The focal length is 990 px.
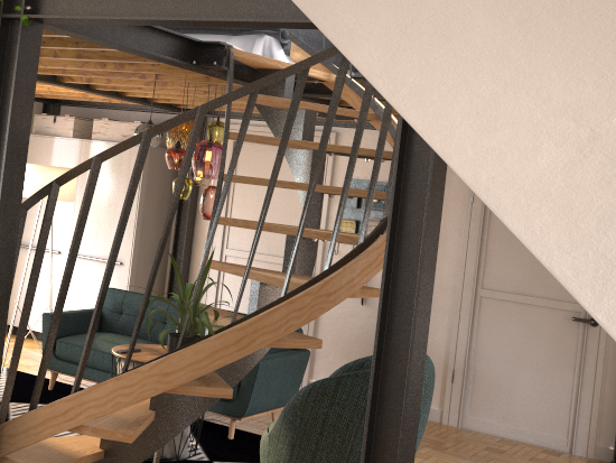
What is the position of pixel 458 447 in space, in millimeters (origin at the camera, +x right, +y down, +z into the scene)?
(1108, 1591, 7544)

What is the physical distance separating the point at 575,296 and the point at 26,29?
3.38m

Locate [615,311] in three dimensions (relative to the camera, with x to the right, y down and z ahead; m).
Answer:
(0.38, 0.10, 1.28)

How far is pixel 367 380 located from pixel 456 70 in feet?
12.4

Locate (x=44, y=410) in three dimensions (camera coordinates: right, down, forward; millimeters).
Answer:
(-1136, 770, 4281)

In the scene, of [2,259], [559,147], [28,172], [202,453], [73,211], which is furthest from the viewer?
[73,211]

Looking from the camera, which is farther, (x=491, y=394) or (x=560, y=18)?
(x=491, y=394)

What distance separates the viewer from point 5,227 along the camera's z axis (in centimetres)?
420

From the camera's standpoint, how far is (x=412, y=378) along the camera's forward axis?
10.9 feet

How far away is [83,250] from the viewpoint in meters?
9.36

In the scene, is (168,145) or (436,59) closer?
(436,59)

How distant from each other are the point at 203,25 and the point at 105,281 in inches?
47.5

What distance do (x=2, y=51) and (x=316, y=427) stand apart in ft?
7.85

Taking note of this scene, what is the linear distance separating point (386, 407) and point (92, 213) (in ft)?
21.0

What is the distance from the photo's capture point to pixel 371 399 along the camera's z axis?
3364 mm

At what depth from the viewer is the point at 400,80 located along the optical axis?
1414mm

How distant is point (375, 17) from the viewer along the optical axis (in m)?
1.43

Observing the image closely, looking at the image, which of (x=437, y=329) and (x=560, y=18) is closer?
(x=560, y=18)

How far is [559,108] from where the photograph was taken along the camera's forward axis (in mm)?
1311

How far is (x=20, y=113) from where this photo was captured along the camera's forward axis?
13.8 feet

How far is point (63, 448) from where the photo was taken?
4662 mm

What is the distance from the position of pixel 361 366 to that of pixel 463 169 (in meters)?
4.54

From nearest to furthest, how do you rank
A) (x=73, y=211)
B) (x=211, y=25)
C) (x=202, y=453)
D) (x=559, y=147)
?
(x=559, y=147), (x=211, y=25), (x=202, y=453), (x=73, y=211)
